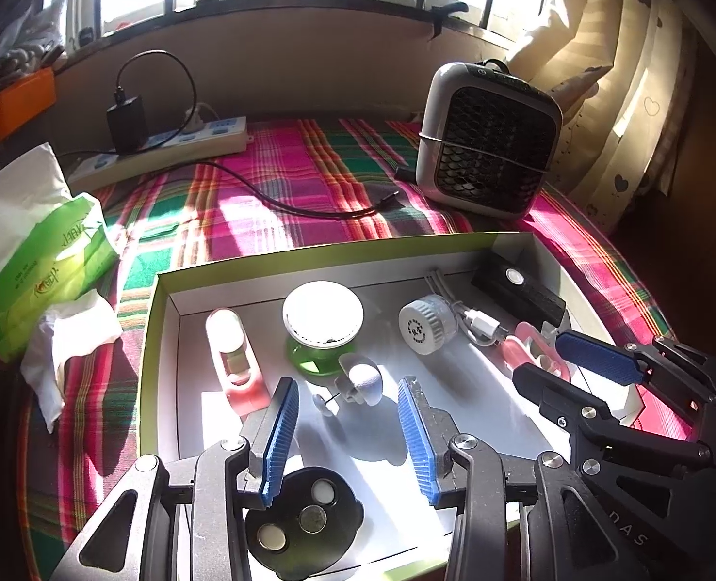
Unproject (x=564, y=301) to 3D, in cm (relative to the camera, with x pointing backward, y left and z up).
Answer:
(-16.7, -14.0, -0.5)

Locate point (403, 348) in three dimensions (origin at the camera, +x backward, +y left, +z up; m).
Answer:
(-0.155, -0.024, -0.031)

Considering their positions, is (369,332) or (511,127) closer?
(369,332)

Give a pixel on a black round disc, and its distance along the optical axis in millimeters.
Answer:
(301, 522), 72 millimeters

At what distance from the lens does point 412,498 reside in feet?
0.343

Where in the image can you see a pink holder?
(234,357)

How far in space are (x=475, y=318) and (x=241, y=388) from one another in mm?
126

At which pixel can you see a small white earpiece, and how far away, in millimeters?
[360, 379], 116 millimeters

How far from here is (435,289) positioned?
184mm

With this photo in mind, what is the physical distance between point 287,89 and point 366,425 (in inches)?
19.40

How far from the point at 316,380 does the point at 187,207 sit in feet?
0.630

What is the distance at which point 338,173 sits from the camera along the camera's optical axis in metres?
0.280

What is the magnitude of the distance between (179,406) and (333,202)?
7.49 inches

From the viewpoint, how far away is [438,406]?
13.5cm

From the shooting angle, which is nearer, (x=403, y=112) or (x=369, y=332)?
(x=369, y=332)

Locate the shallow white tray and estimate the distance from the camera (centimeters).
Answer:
(154,348), 10.6 centimeters

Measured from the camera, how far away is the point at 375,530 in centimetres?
9.3

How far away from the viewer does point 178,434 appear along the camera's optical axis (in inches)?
4.24

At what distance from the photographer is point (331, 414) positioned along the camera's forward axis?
0.127 m

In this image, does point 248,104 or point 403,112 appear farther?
point 403,112

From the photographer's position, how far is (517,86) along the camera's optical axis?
0.549 feet
